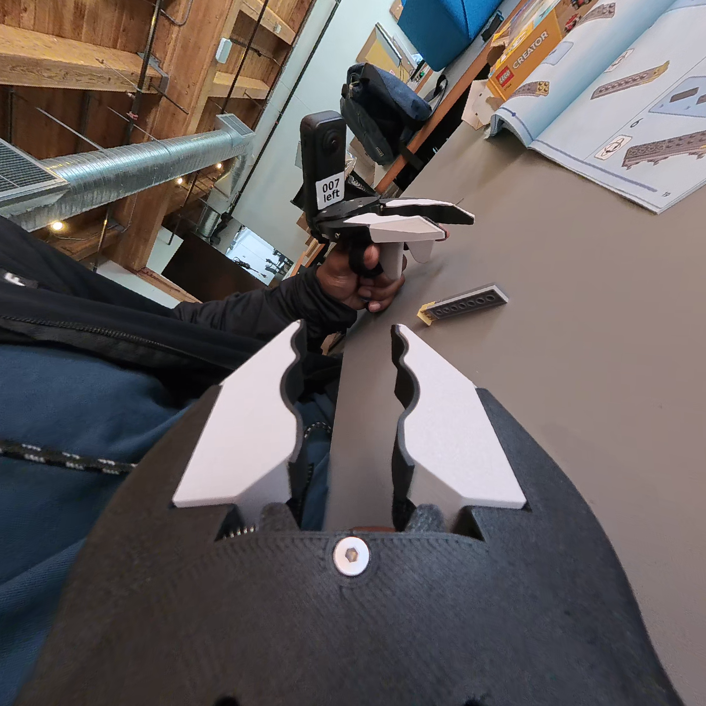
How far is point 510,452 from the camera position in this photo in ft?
0.244

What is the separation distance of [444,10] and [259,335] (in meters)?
1.371

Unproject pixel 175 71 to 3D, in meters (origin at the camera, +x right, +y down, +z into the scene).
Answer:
(-2.257, -3.578, 3.761)

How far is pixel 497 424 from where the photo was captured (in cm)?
8.2

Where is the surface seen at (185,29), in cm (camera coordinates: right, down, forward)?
(-199.6, -384.0, 352.2)

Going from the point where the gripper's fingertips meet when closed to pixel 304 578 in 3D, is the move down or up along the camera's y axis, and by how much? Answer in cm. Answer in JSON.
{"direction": "down", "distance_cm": 5.1}

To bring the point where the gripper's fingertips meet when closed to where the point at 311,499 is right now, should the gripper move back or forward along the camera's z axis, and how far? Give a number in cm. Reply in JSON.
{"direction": "forward", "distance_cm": 9.4}

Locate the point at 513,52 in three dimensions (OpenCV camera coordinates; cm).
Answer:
(18.7, -34.9, 34.5)

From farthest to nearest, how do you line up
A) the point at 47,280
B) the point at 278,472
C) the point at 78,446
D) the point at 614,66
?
1. the point at 47,280
2. the point at 614,66
3. the point at 78,446
4. the point at 278,472

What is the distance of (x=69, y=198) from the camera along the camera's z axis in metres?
2.494

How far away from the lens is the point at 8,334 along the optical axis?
0.233 metres

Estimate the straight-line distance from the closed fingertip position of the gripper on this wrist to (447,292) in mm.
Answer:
150

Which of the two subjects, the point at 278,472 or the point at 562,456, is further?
the point at 562,456

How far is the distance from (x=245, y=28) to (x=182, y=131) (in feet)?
6.560

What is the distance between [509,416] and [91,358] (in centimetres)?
33.0

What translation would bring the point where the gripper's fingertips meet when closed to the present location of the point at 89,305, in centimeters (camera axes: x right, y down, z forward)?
(-24.8, -3.0, 12.8)

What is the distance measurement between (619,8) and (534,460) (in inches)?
14.42

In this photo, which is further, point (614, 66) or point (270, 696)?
point (614, 66)

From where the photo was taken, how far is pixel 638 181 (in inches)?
6.56

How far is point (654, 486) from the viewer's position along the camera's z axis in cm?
9.8

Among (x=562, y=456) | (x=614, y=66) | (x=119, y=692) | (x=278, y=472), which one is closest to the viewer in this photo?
(x=119, y=692)

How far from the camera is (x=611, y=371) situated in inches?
4.98

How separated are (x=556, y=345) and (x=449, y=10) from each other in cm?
144.6

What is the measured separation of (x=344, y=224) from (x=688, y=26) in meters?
0.262

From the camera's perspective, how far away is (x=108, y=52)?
10.235 ft

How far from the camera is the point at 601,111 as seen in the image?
0.734 ft

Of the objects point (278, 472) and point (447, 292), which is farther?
point (447, 292)
